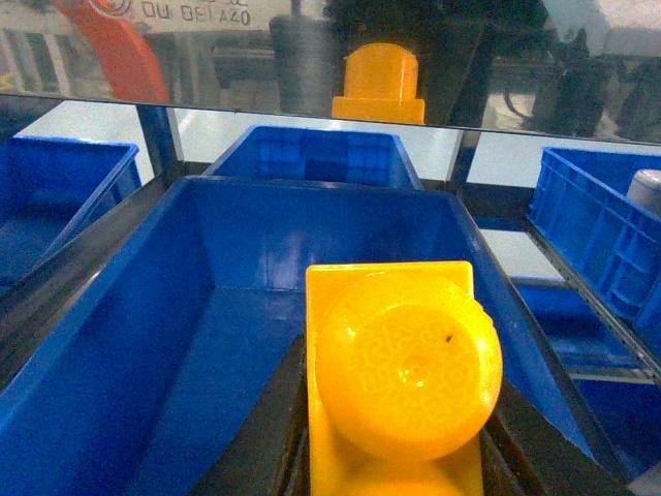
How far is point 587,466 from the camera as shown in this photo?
0.207 ft

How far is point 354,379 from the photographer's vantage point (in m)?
0.07

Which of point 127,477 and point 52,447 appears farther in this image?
point 127,477

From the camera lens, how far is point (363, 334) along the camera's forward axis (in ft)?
0.22

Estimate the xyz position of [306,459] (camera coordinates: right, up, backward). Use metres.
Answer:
(-0.006, -0.035, -0.071)

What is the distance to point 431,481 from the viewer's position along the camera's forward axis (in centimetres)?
7.1

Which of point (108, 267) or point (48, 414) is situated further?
point (108, 267)

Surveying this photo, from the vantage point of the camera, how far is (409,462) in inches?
2.74

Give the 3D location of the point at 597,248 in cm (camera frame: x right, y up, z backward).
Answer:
(43.2, 1.6, -69.6)

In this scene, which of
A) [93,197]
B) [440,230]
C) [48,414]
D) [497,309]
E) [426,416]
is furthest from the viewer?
[93,197]

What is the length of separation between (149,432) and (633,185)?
0.93m

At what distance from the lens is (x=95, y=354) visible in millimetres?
321

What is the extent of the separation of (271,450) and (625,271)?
70.9cm

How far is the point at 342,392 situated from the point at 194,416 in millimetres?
430

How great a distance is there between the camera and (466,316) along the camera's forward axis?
0.07m

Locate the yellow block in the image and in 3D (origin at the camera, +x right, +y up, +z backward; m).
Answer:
(413, 342), at (0.012, -0.013, -0.066)

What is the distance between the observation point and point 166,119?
0.85 m

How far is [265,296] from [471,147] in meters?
0.54

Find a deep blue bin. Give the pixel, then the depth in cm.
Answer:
[208,311], 57.7 cm
